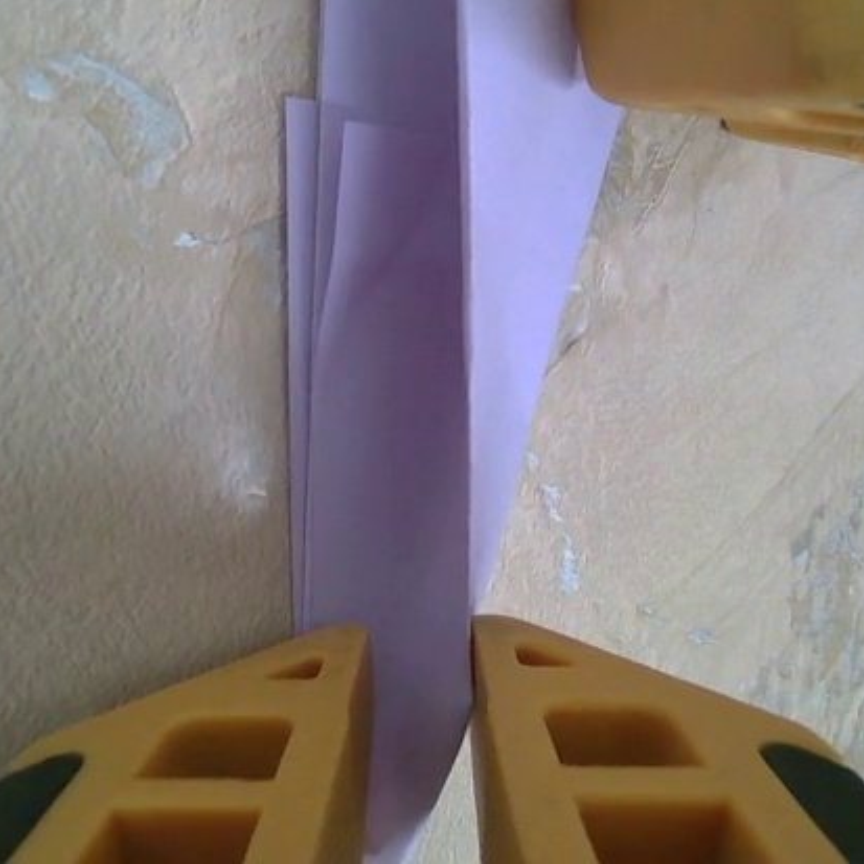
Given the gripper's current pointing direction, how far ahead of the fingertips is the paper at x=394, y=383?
About 1 centimetre.

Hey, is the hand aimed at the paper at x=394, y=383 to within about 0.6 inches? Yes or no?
No.

